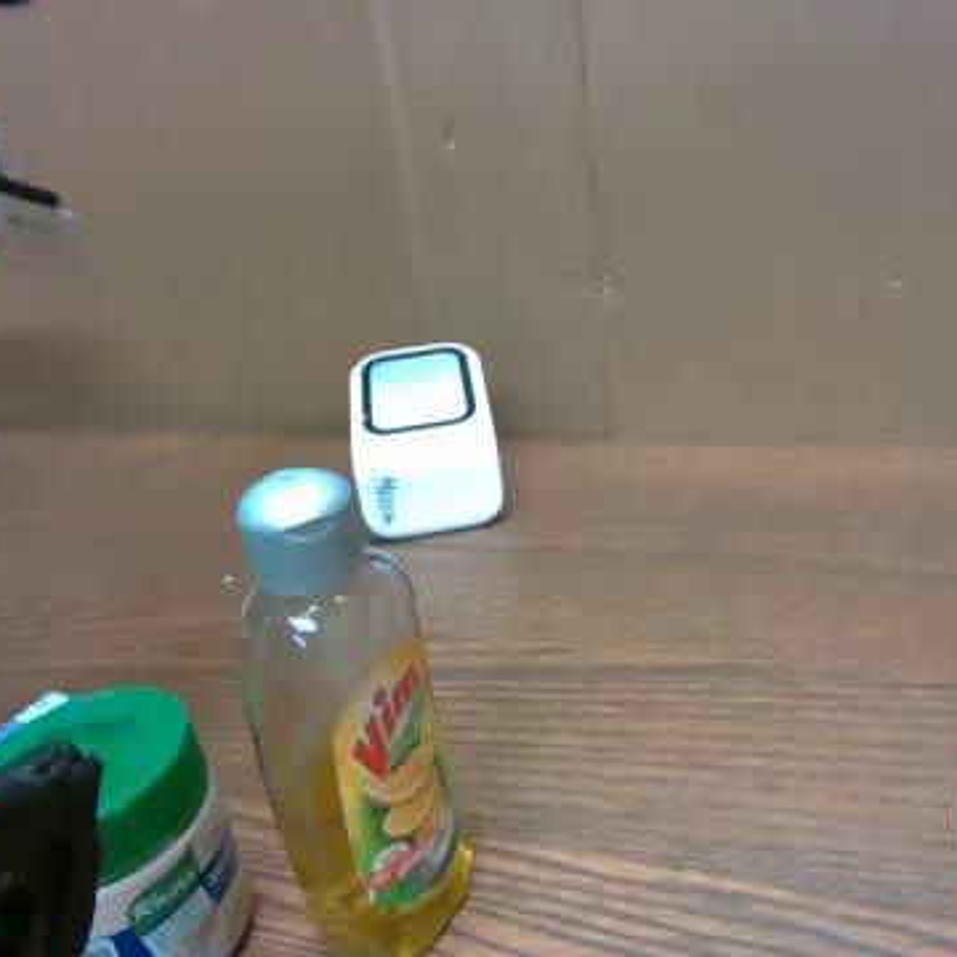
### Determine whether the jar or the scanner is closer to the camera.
The jar.

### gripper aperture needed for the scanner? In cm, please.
Approx. 9.0 cm.

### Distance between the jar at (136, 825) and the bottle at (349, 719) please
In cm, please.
Approx. 7.2 cm.

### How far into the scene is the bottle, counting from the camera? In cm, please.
Approx. 24.1 cm.

